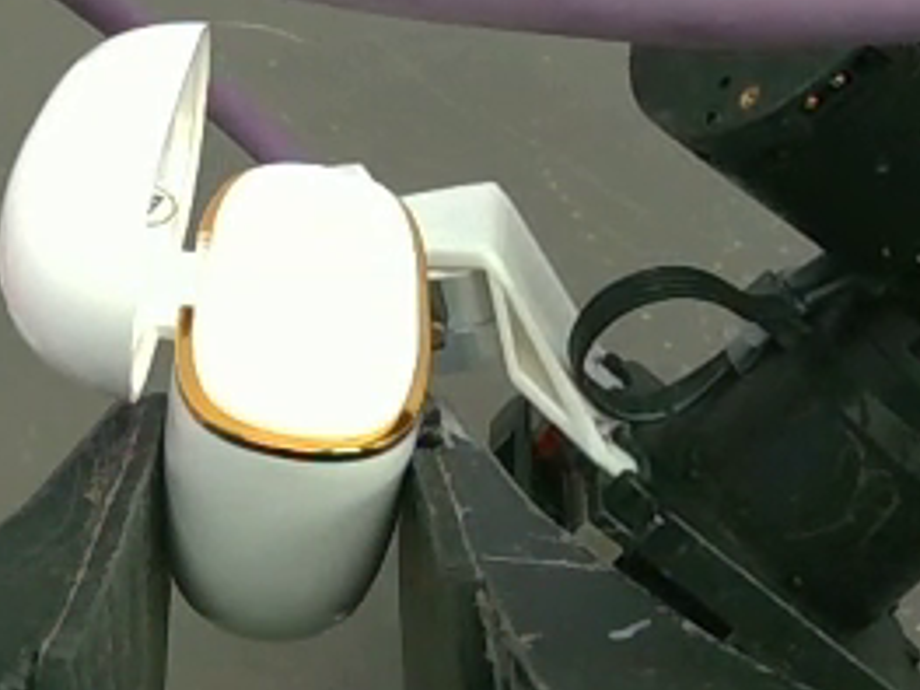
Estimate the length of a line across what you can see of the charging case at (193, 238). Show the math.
Real span ~ 5.5 cm
Endpoints: (82, 59), (386, 546)
Span in the image = sqrt((386 - 82)**2 + (546 - 59)**2) = 574 px
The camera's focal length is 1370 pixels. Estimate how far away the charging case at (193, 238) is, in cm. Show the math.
Depth = focal length * real span / span in the image = 1370 * 5.5 / 574 = 13.1 cm
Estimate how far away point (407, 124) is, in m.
0.578
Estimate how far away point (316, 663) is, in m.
0.378
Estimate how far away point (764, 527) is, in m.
0.261
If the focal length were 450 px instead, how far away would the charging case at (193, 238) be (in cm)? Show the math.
Depth = focal length * real span / span in the image = 450 * 5.5 / 574 = 4.3 cm
